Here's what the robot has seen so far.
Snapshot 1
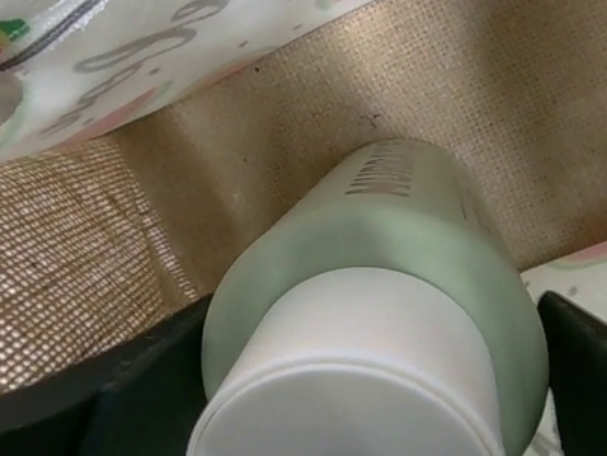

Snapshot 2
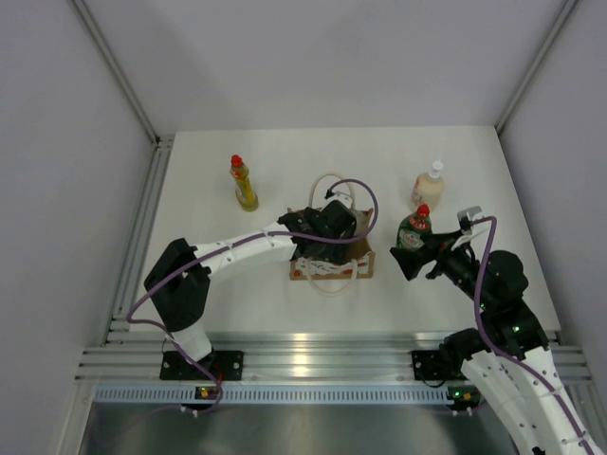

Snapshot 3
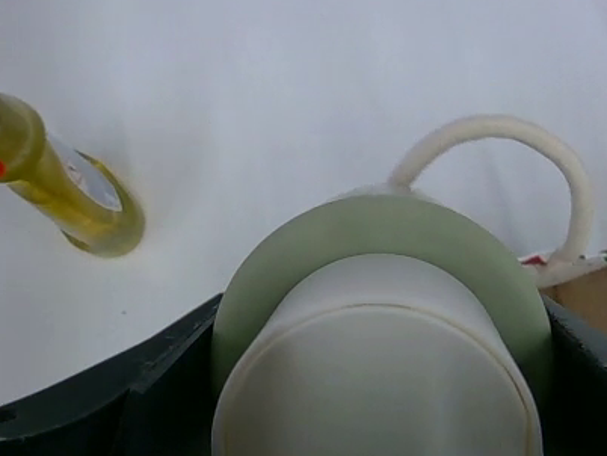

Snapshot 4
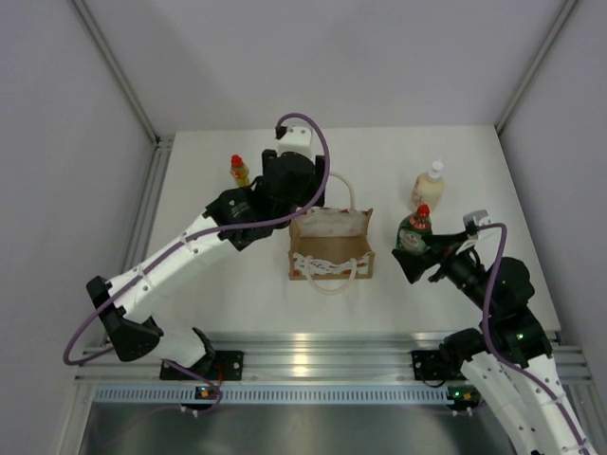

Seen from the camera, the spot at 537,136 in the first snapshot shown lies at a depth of 20.7cm.
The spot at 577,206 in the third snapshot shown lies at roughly 26.9cm from the camera.
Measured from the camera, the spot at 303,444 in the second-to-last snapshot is 8.5cm away.
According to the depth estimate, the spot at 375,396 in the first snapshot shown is 7.4cm from the camera.
